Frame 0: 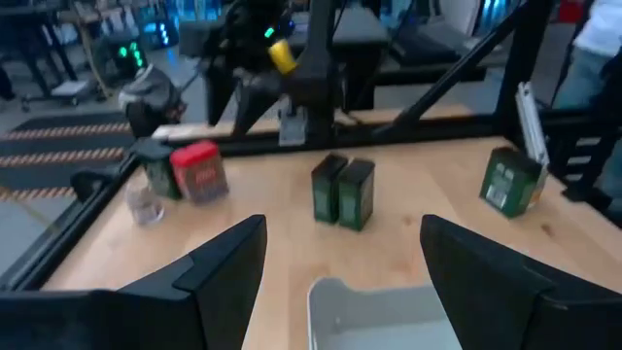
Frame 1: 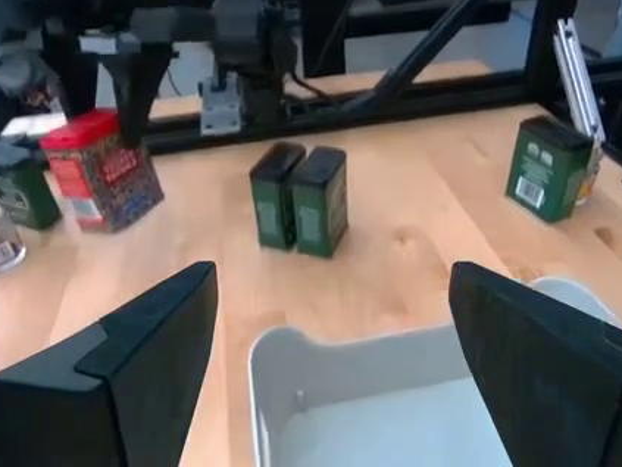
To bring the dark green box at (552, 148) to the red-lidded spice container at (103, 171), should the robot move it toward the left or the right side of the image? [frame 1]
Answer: left
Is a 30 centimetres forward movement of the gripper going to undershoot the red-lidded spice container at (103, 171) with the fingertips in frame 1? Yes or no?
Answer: no
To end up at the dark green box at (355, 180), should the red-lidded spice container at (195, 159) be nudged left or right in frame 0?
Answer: right
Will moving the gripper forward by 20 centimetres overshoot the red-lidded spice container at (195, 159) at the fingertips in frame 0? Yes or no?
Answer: no
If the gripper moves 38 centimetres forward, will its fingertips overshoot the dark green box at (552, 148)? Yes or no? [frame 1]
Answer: yes
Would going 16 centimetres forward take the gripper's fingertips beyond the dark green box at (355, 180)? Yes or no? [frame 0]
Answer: no
